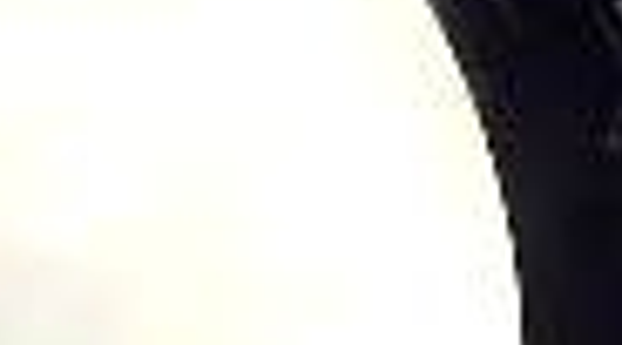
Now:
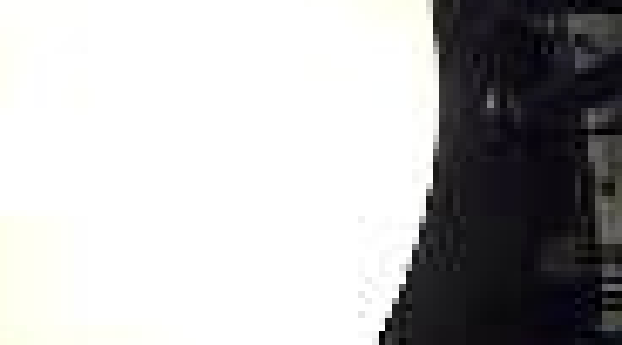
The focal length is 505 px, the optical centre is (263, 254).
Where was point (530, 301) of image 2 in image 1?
[618, 194]
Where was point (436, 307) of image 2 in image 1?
[525, 254]
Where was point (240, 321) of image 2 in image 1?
out of view
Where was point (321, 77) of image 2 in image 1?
[256, 198]
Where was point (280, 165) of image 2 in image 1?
out of view
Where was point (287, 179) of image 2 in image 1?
out of view
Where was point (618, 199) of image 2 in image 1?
out of view
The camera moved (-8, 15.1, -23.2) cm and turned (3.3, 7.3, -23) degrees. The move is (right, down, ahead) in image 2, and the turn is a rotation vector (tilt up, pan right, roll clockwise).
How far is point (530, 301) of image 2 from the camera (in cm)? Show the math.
Match in image 1: (618, 194)
Lens distortion: too large to triangulate
Estimated depth ≈ 189.0 cm
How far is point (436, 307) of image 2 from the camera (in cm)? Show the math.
Match in image 1: (525, 254)
Lens distortion: too large to triangulate
Estimated depth ≈ 161.2 cm
